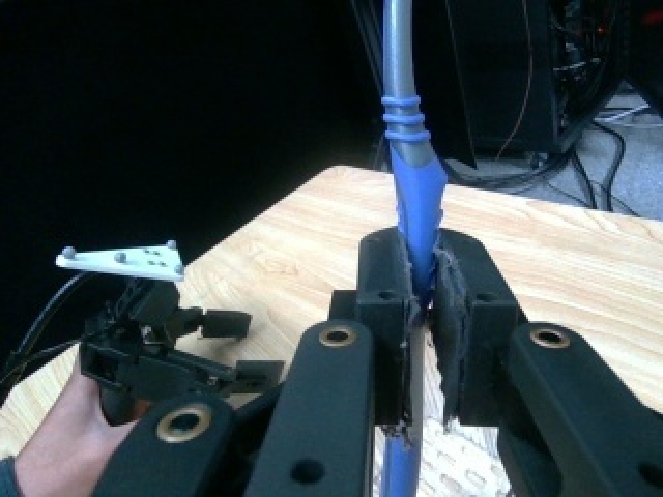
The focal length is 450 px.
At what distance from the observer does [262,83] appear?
123.8 centimetres

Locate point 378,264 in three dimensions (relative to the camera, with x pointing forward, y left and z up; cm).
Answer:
(8.9, -0.9, -0.3)

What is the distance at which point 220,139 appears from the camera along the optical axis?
119.4cm

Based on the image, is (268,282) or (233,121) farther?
(233,121)

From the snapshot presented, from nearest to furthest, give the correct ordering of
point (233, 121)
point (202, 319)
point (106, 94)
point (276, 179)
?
point (202, 319) → point (106, 94) → point (233, 121) → point (276, 179)

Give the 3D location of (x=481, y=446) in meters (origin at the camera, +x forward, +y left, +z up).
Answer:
(0.254, -0.087, -0.115)

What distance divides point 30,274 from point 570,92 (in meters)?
1.72

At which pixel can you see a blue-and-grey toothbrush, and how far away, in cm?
(415, 195), 9.5 cm

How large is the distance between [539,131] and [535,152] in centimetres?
21.0

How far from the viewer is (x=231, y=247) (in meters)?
0.57

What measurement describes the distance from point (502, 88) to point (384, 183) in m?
1.20

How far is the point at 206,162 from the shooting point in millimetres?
1182

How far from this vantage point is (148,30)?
102.5 cm

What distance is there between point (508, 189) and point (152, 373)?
154.4 centimetres

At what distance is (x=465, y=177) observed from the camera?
1745 millimetres

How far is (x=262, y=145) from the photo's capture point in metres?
1.29

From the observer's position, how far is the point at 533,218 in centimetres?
41.0

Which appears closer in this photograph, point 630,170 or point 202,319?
point 202,319
